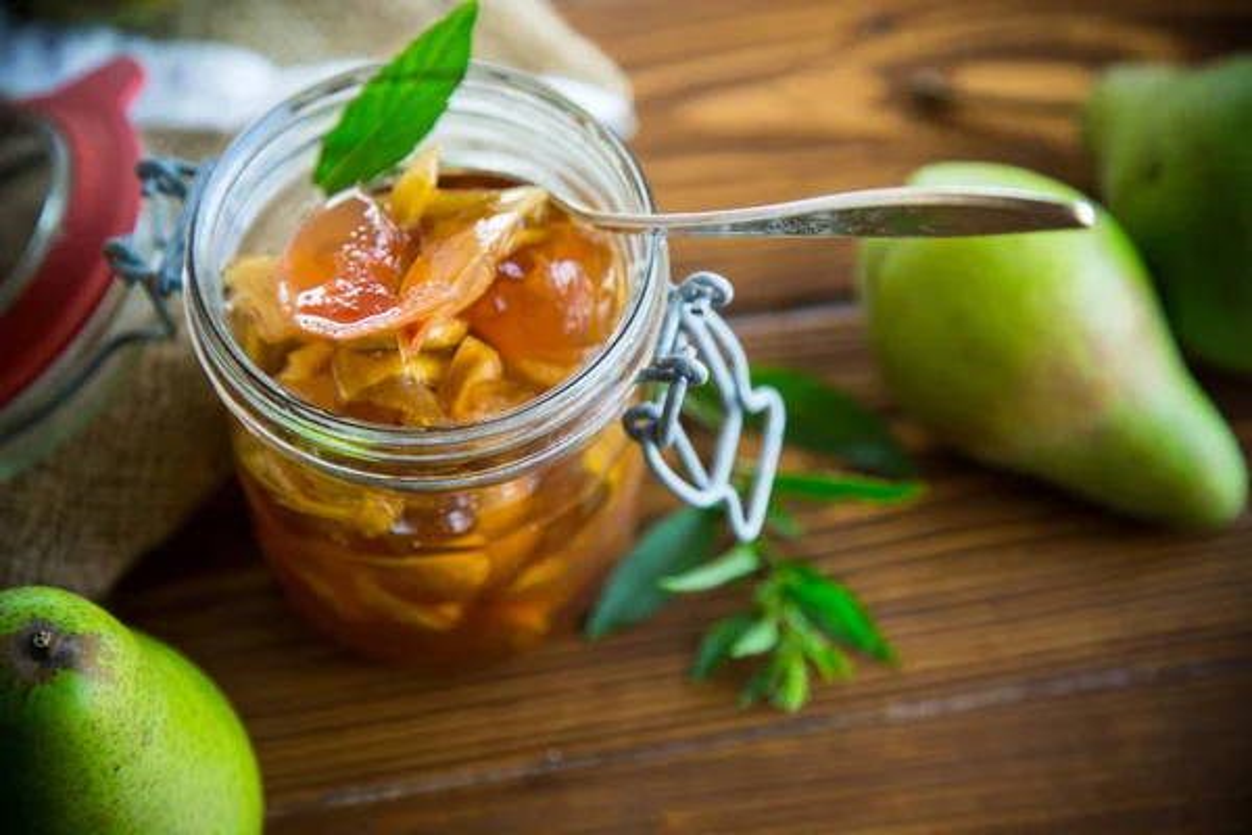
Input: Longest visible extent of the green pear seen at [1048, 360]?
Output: 9.5 cm
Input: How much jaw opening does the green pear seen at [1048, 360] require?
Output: 5.4 cm
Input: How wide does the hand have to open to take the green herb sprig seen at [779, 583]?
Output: 6.5 cm
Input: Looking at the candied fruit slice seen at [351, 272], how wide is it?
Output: 2.4 cm
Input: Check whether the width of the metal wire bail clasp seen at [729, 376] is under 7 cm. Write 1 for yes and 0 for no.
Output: 1
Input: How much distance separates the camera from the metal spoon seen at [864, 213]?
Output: 34.1 cm
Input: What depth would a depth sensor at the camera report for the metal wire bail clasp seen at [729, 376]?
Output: 38.5 cm
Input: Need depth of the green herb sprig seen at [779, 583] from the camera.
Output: 42.7 cm
